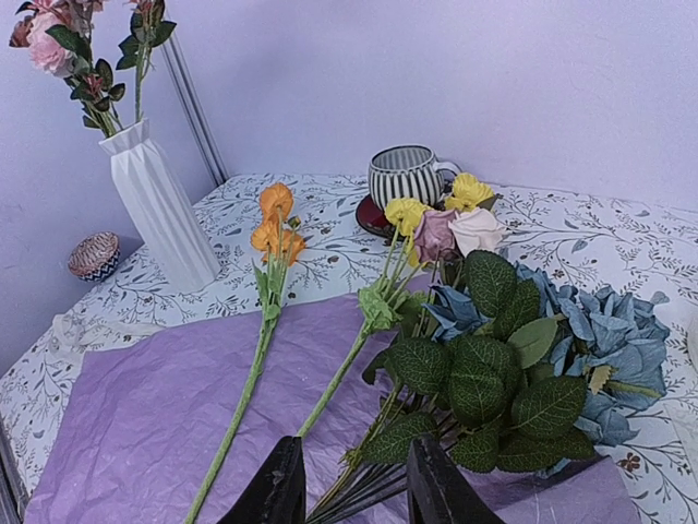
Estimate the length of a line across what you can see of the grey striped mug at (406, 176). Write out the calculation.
Actual size ≈ 11.5 cm
Endpoints: (368, 179), (458, 173)
Apparent size = sqrt((458 - 368)^2 + (179 - 173)^2) = 90 px
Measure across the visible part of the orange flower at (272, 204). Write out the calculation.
Actual size ≈ 4.9 cm
Endpoints: (260, 204), (292, 204)
Apparent size = 292 - 260 = 32 px
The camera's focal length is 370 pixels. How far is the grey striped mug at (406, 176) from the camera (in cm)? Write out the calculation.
Depth = focal length * actual size / apparent size = 370 * 11.5 / 90 = 47.3 cm
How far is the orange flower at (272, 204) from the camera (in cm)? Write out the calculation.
Depth = focal length * actual size / apparent size = 370 * 4.9 / 32 = 56.7 cm
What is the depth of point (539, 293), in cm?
22.8
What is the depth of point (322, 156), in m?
0.680
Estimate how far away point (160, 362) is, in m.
0.374
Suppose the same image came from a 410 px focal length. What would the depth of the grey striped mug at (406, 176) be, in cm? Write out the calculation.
Depth = focal length * actual size / apparent size = 410 * 11.5 / 90 = 52.4 cm
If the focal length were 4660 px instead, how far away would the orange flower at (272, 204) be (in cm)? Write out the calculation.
Depth = focal length * actual size / apparent size = 4660 * 4.9 / 32 = 713.6 cm
